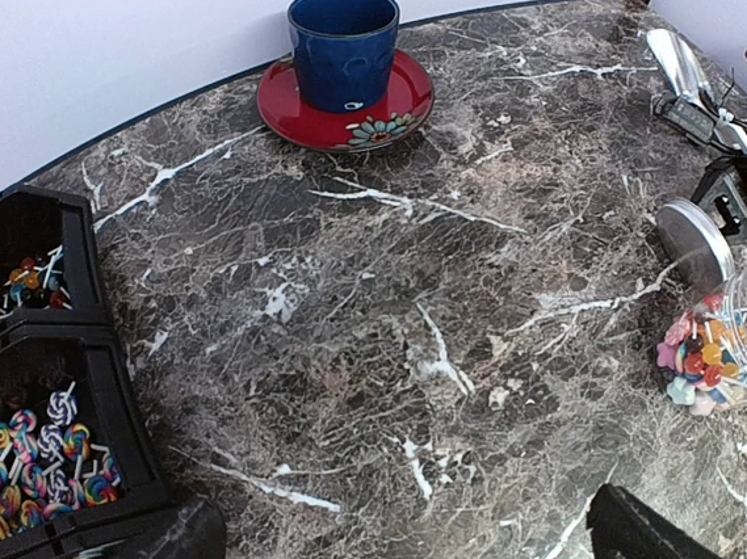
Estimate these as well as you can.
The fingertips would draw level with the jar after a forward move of 0.121 m.
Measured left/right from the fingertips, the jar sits 0.204 m right.
